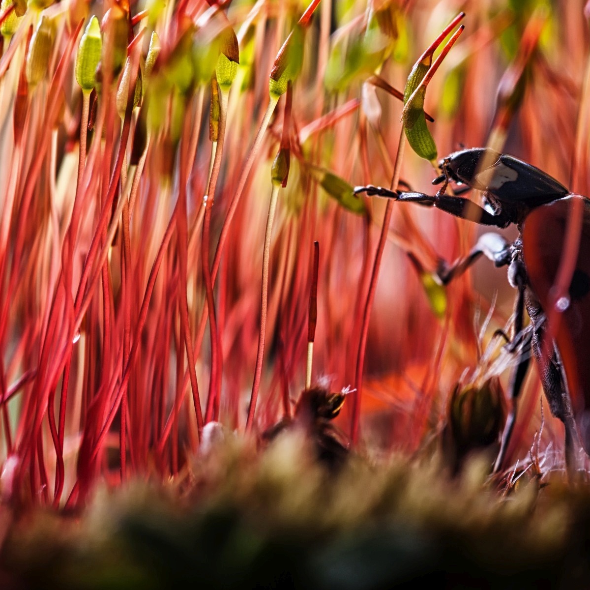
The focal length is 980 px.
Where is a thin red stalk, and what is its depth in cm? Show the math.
Position in the image: (383, 239)
Endpoints: (349, 443), (463, 12)
Apparent span = sqrt((463 - 349)^2 + (443 - 12)^2) = 446 px
Actual span ≈ 1.1 cm
Depth = focal length * actual span / apparent span = 980 * 1.1 / 446 = 2.4 cm
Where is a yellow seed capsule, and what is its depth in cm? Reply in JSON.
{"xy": [88, 56], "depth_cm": 2.2}
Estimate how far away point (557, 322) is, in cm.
2.2
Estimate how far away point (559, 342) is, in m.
0.022
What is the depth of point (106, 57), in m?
0.022
